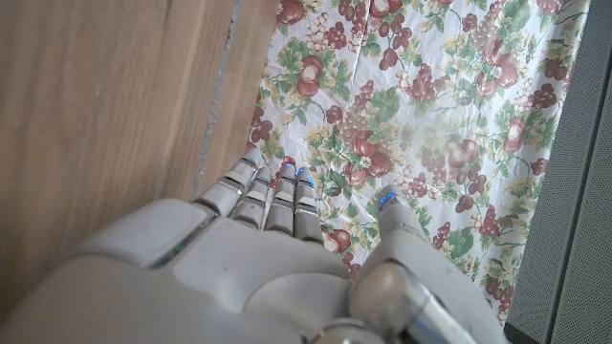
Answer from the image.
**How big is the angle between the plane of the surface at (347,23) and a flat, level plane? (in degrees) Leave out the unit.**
87

